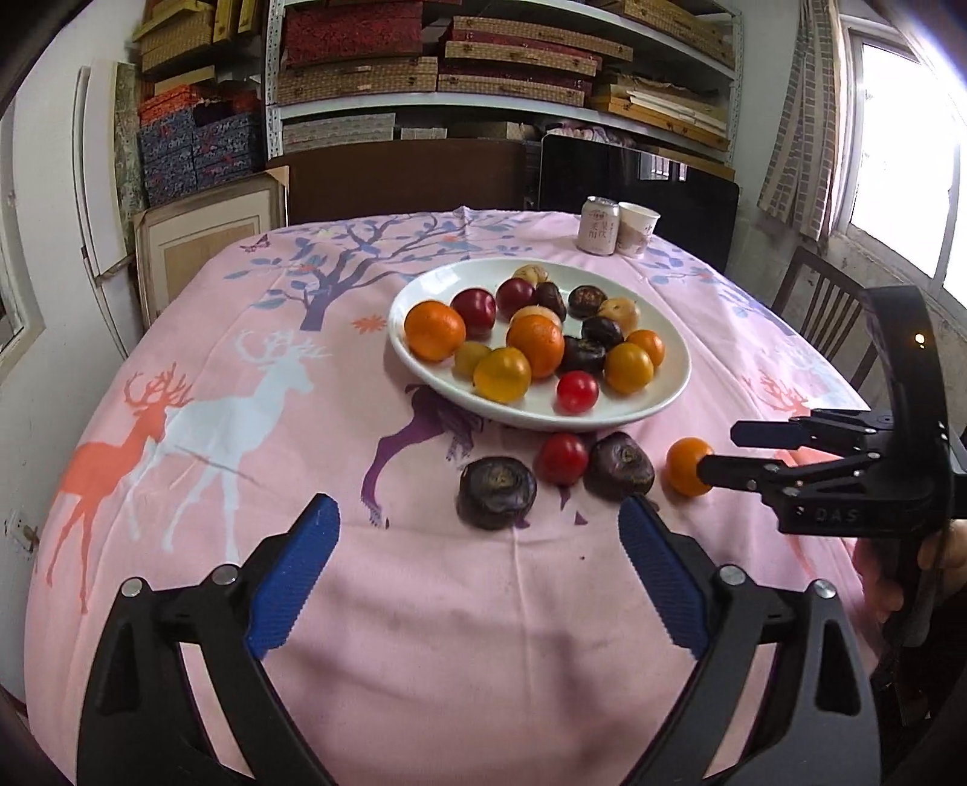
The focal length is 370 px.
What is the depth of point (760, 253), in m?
1.243
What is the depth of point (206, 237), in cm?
93.6
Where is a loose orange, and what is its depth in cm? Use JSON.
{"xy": [686, 466], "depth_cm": 19.9}
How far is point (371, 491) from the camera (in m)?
0.204
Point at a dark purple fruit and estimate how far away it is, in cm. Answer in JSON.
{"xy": [497, 484], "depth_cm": 19.1}
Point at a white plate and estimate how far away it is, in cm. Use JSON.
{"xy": [674, 387], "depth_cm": 24.9}
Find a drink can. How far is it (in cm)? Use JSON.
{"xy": [599, 225], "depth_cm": 52.5}
